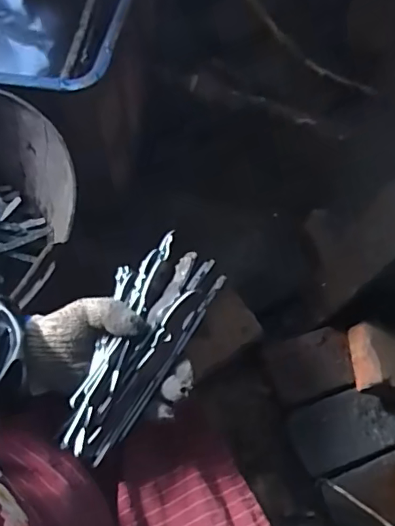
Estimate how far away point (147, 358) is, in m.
0.410
